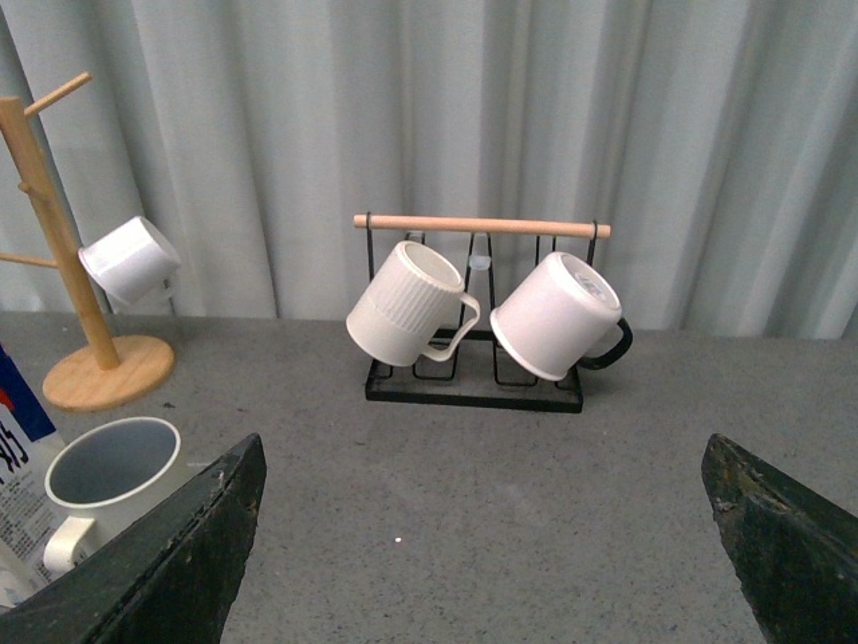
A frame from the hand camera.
Query: Is the separation between the cup at pixel (416, 289) and the tool tip below 52 cm?
Result: Yes
